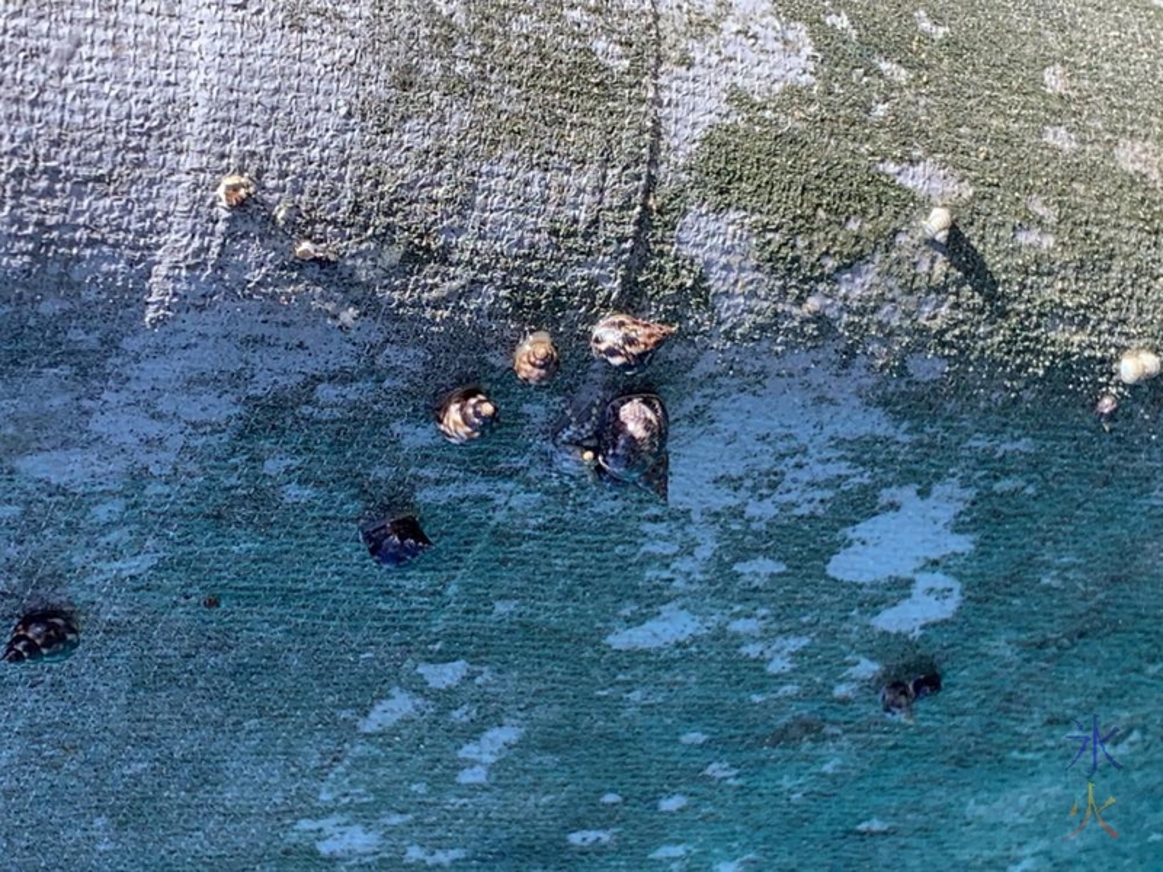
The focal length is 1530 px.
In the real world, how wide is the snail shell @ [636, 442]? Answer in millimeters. 12 millimeters
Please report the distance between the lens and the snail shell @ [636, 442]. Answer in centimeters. 26.2 centimeters
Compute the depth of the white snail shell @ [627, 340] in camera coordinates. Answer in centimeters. 25.6 centimeters
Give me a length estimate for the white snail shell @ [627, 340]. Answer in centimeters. 1.4 centimeters
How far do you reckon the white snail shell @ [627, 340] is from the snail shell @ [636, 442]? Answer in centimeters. 1.8 centimeters
